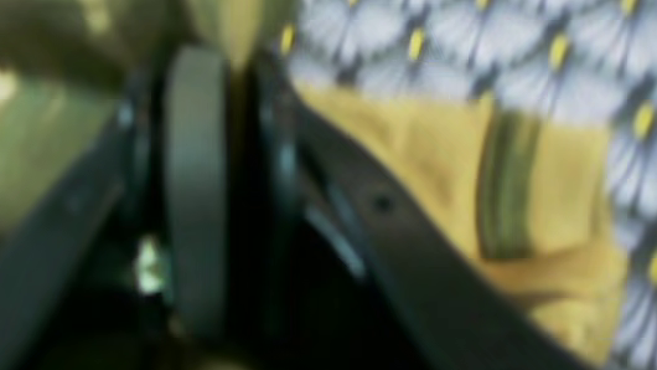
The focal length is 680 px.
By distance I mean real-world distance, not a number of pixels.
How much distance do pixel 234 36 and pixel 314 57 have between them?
97mm

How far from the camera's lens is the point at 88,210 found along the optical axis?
8.1 cm

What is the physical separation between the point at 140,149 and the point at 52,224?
0.018 meters

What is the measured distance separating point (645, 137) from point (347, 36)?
8.5cm

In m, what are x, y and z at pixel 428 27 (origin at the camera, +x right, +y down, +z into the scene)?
(0.029, -0.047, 0.208)

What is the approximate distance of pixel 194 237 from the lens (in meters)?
0.092

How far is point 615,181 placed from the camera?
0.186 meters

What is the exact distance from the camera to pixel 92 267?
0.076 meters

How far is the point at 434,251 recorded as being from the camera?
79mm

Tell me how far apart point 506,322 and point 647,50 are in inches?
6.08

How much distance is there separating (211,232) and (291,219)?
0.037ft

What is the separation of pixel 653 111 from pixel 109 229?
0.159 meters

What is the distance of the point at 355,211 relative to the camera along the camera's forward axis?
83 millimetres

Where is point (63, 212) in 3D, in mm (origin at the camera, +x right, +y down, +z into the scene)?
(-33, 3, 80)

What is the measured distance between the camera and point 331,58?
0.207m

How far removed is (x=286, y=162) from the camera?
0.093 meters

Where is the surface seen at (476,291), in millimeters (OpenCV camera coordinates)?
(15, 11, 74)

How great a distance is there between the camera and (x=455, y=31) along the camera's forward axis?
0.678 ft
